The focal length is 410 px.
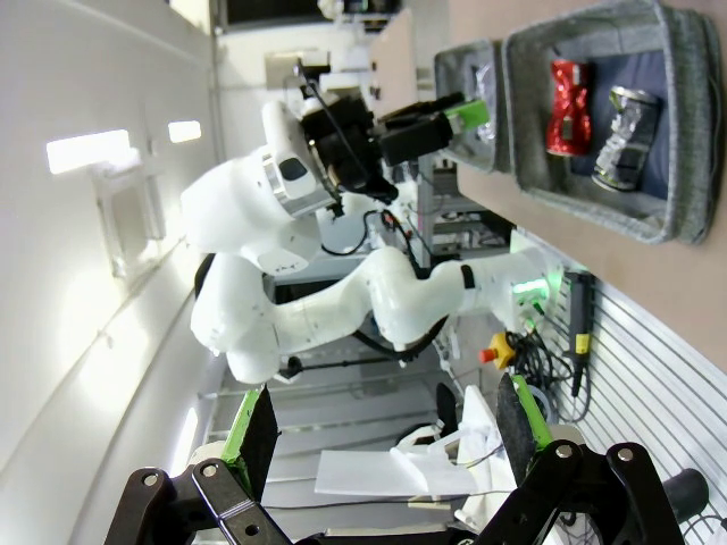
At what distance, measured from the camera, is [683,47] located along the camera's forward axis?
0.219 metres

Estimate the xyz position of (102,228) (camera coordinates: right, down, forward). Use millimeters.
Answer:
(-1652, -339, 2283)

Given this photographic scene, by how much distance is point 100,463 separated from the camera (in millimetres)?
1838

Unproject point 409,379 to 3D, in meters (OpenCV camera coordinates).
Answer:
(0.493, 1.020, 4.249)

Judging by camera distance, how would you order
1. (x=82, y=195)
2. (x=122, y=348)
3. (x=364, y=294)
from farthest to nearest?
(x=122, y=348), (x=82, y=195), (x=364, y=294)

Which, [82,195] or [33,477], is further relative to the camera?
[82,195]

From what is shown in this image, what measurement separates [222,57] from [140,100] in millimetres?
2337

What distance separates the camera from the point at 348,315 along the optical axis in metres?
0.797

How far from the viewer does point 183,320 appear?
11.449 ft

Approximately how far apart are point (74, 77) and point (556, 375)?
2878 mm

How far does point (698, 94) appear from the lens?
0.766ft

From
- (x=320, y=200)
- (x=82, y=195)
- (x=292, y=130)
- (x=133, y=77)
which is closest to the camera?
(x=292, y=130)

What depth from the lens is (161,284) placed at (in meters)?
3.122

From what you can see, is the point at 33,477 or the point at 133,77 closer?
the point at 33,477

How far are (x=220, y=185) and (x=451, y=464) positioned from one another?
0.892 meters

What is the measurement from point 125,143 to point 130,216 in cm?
55.6

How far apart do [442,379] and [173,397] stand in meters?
2.640

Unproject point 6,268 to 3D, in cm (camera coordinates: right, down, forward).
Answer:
(-160.7, -6.1, 137.9)

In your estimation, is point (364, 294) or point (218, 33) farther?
point (218, 33)

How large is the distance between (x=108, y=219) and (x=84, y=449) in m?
1.420

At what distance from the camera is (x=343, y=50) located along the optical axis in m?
4.854

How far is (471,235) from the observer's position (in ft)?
7.427

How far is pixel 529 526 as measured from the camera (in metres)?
0.072
